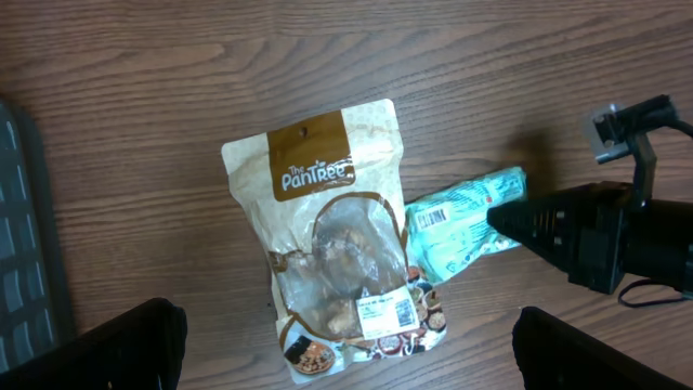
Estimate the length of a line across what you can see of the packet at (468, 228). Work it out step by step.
Physical size: about 7.0 cm
Opposite edges: (452, 185), (479, 257)
Size in pixels = sqrt((479 - 452)^2 + (257 - 185)^2) = 77 px
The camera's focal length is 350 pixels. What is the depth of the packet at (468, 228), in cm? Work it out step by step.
Depth = focal length * physical size / size in pixels = 350 * 7.0 / 77 = 31.8 cm
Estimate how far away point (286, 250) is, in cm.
29.8
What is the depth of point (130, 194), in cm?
30.9
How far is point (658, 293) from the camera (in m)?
0.374
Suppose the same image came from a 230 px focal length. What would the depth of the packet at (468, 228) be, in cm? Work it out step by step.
Depth = focal length * physical size / size in pixels = 230 * 7.0 / 77 = 20.9 cm
